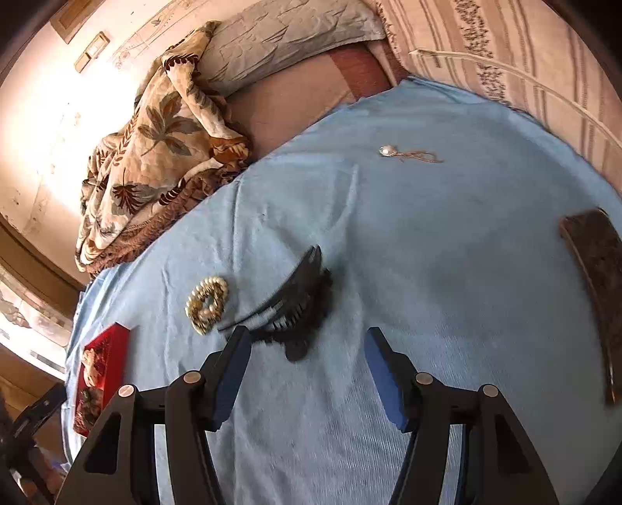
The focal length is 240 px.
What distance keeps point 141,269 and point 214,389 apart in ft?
1.77

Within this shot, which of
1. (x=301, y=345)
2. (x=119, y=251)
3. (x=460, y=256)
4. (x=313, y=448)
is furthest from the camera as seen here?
(x=119, y=251)

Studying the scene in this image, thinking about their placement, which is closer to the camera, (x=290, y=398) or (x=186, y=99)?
(x=290, y=398)

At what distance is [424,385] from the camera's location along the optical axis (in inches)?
2.66

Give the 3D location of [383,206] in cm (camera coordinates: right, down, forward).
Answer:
(7.6, -6.1, 22.3)

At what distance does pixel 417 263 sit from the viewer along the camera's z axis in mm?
175

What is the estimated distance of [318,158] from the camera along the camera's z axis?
1.096 ft

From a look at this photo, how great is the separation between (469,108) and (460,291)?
1.011 ft

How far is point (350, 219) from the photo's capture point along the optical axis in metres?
0.23

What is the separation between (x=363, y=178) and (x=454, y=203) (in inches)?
4.48

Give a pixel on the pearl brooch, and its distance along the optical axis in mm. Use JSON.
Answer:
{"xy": [388, 151], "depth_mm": 259}

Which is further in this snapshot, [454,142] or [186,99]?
[186,99]

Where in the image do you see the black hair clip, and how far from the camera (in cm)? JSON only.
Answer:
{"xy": [296, 307], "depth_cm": 18.8}

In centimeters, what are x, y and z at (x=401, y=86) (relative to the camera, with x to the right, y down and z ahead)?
(20.2, -38.7, 36.7)

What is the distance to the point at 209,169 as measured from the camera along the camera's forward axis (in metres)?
0.46

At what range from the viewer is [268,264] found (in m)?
0.26

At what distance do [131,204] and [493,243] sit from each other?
63.7 centimetres

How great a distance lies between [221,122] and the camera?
0.37 meters

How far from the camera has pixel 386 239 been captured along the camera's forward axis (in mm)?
202
